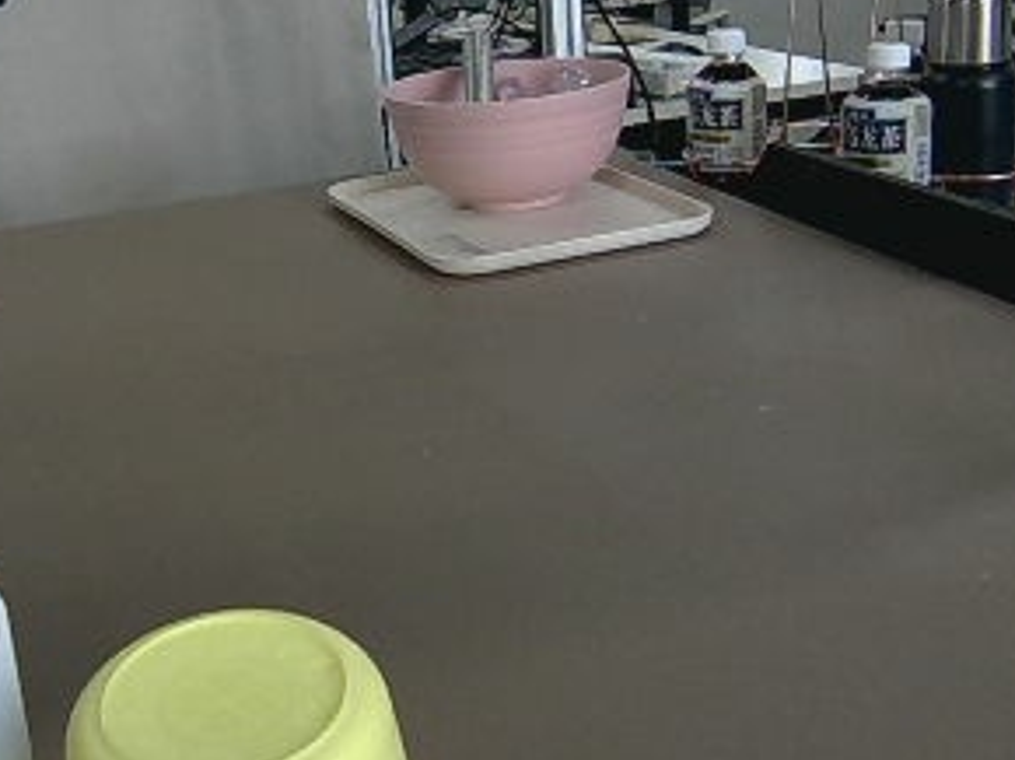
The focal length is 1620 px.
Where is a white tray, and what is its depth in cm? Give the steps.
Location: (614, 208)
Endpoints: (362, 222), (708, 222)
Size in pixels = 708 − 362 = 346 px
Actual size ≈ 26.0 cm
Depth = focal length × actual size / size in pixels = 1620 × 26.0 / 346 = 121.7 cm
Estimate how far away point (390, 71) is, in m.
2.07
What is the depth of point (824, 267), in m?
1.06
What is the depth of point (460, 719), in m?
0.58
